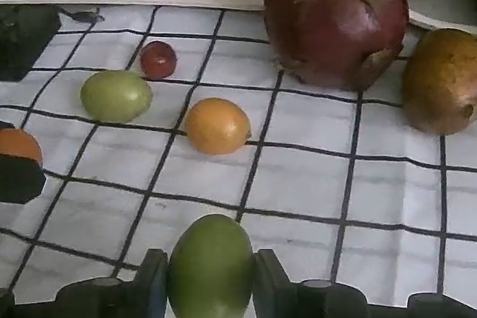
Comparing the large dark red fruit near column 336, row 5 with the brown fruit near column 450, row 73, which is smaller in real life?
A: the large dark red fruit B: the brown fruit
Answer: B
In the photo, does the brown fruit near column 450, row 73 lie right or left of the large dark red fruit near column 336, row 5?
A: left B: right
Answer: B
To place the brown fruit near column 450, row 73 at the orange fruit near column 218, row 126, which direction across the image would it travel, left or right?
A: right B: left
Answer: B
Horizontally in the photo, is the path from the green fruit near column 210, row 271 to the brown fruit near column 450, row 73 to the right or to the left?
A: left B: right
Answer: B
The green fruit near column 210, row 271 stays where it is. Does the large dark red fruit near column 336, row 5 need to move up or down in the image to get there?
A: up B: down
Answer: B
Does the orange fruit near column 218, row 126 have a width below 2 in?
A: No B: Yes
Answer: B
